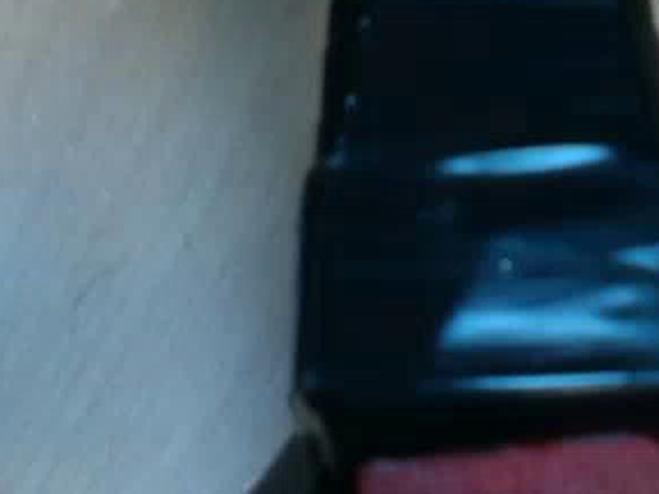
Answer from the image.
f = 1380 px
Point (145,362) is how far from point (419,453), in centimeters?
Around 17.1 cm, point to point.
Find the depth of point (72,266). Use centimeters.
Roughly 25.9 cm from the viewpoint.
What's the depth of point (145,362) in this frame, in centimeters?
About 25.4 cm from the camera.
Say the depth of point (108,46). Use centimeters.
It's roughly 27.0 cm from the lens.
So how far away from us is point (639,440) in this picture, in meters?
Depth: 0.086 m.
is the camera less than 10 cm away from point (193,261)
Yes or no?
no
